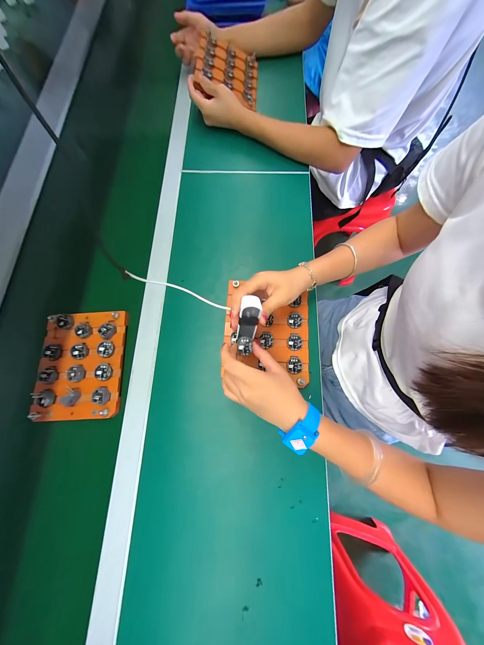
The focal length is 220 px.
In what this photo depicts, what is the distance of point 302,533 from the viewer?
1.059 ft

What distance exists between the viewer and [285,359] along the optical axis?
0.376 metres

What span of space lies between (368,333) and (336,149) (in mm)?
381

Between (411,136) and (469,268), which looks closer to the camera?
(469,268)

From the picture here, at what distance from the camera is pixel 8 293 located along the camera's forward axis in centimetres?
94.9

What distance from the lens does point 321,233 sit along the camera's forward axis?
844mm

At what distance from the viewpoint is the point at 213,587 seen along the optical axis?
0.314 metres

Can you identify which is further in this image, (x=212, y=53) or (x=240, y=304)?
(x=212, y=53)

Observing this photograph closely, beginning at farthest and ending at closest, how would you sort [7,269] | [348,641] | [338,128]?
[7,269] > [348,641] > [338,128]

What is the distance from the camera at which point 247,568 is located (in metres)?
0.317

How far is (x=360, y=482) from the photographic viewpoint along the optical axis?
26.8cm

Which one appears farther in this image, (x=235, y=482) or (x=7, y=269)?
(x=7, y=269)

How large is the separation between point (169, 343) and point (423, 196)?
0.428 m

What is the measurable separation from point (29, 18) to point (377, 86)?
1363 mm

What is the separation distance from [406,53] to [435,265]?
37.2 centimetres

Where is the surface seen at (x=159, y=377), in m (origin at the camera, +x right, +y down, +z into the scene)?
(-0.146, 0.097, 0.383)

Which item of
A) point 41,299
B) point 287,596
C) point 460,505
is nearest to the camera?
point 460,505

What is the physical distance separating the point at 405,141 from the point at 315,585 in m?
0.910

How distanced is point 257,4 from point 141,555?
4.188 feet

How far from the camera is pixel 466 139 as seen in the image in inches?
8.31

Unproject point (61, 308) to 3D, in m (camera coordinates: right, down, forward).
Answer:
(-0.936, -0.073, 1.121)

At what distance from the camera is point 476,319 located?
17.9 cm

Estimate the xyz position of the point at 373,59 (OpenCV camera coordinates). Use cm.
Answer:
(21.3, -42.6, 35.1)
